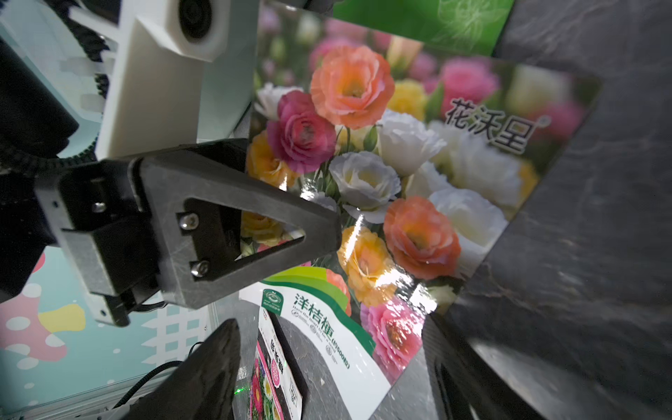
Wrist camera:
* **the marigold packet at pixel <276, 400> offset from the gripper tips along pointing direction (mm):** 63
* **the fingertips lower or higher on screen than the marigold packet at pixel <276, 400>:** higher
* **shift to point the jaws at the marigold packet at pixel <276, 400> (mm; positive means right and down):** -54, 175
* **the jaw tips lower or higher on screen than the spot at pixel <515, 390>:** higher
